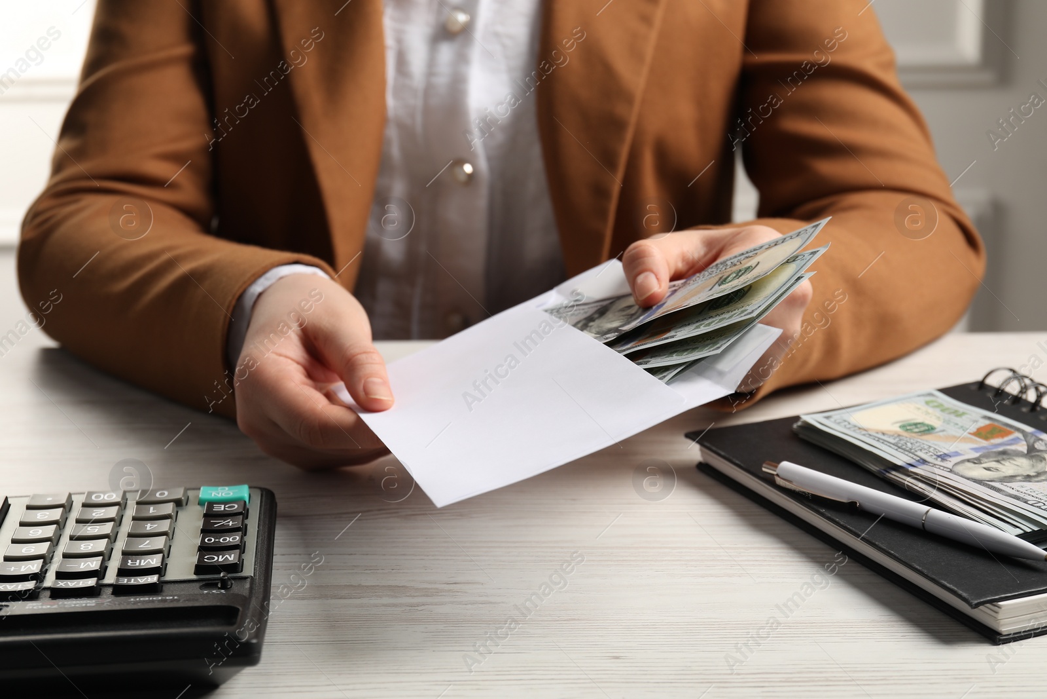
The distance from the camera to point <731, 334> is 485 mm.
The stack of banknotes near <699, 306> lies at roughly 513 mm from the camera.
Along the camera's viewing axis, the money in envelope near <578, 377> is 482 mm out.
The real-world distance between the stack of banknotes near <699, 306> and the pen clip near <796, 487> is approximately 94 mm.
